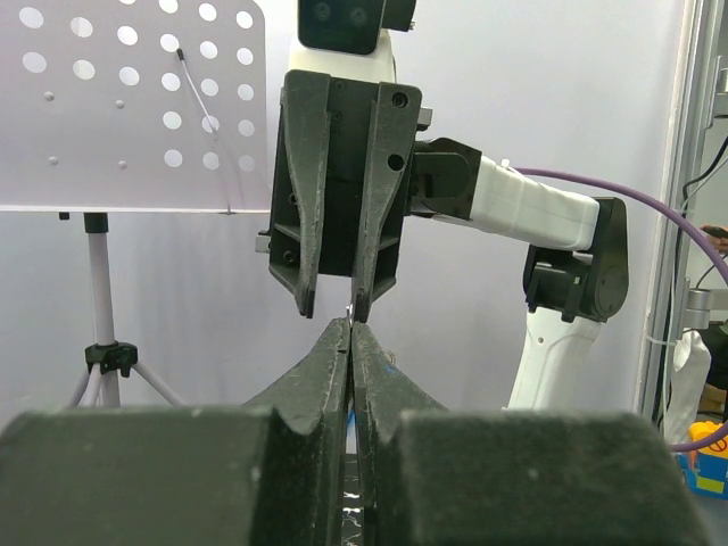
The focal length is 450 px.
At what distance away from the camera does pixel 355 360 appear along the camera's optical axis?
106 mm

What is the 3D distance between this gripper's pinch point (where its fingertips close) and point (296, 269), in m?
0.084

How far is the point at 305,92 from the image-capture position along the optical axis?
0.206 metres

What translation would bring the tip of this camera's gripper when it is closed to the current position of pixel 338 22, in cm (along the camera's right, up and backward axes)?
(-0.7, 14.3, -6.8)

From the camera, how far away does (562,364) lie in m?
0.465

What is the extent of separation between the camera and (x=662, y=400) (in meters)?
0.713

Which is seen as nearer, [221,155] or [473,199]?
[473,199]

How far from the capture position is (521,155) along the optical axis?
0.721m

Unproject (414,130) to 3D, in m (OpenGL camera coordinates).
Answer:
(0.028, 0.070, -0.212)

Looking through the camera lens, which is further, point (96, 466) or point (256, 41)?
point (256, 41)

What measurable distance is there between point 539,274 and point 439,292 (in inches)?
11.64

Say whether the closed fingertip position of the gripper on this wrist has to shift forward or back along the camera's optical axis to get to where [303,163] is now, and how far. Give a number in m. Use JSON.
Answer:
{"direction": "forward", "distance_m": 0.049}

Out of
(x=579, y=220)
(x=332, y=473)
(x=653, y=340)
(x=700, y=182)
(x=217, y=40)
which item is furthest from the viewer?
(x=653, y=340)

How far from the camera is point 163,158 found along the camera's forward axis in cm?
50.4

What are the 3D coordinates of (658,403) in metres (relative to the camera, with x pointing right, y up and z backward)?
(0.493, -0.206, -0.718)

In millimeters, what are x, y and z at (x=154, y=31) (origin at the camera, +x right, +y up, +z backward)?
(-222, 271, -486)

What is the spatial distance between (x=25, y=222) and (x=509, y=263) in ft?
2.741

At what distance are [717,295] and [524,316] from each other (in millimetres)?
286

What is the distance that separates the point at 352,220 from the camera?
235 mm

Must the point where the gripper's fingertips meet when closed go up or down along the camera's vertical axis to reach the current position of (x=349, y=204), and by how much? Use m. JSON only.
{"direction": "up", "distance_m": 0.056}

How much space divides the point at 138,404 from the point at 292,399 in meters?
0.948

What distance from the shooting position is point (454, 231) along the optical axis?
0.748 m

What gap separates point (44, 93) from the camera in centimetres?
44.7

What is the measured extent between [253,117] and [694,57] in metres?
0.643

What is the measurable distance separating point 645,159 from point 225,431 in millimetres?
837

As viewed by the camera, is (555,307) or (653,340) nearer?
(555,307)

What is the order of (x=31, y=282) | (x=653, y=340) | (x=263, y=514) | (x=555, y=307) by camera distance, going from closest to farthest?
(x=263, y=514) < (x=555, y=307) < (x=653, y=340) < (x=31, y=282)
